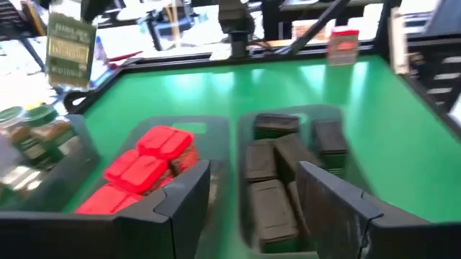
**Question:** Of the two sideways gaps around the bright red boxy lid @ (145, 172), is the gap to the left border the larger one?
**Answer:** no

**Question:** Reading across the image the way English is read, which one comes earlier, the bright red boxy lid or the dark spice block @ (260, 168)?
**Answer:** the bright red boxy lid

